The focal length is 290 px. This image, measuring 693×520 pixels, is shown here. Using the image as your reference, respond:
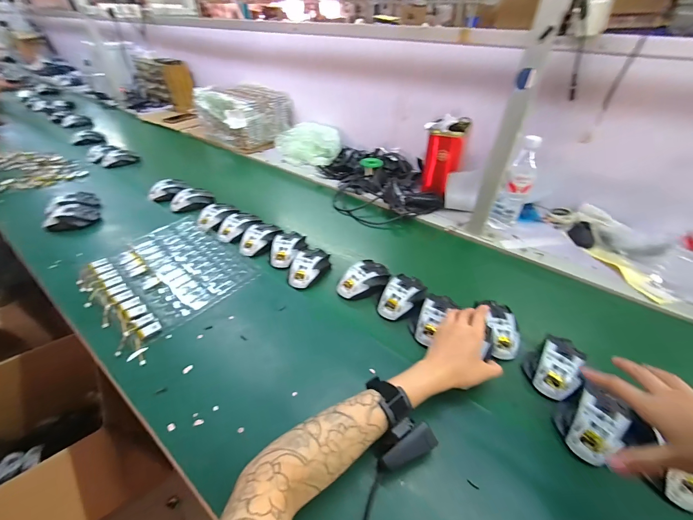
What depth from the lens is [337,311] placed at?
55.3 centimetres

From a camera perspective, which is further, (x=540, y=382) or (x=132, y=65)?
(x=132, y=65)

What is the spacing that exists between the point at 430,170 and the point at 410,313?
0.483m

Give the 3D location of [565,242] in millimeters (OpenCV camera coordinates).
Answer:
(541, -44, 725)

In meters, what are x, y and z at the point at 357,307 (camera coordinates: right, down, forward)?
(0.021, 0.091, 0.556)

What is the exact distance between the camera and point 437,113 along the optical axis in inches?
36.08

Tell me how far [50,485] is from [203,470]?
1.032m

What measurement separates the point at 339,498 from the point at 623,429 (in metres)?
0.363

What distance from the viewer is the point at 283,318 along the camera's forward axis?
1.737ft

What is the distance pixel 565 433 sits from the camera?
1.264ft

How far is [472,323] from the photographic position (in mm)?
430

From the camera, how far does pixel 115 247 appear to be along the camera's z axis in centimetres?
67.9

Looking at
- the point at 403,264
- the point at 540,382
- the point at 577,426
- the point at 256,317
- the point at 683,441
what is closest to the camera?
the point at 683,441

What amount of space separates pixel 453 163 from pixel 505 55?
25.3 centimetres

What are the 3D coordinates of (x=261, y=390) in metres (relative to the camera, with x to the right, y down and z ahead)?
(-0.124, 0.190, 0.429)

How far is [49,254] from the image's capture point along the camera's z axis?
65.5 cm

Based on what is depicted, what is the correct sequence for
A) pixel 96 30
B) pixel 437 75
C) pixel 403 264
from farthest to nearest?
pixel 96 30 → pixel 437 75 → pixel 403 264

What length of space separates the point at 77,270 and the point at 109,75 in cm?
155.3

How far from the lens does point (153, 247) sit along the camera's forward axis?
67.7 centimetres

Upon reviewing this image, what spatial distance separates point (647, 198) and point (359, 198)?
2.180ft

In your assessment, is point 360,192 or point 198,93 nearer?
point 360,192

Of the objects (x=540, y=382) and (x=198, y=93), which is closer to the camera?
(x=540, y=382)

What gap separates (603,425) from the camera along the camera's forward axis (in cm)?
37.5
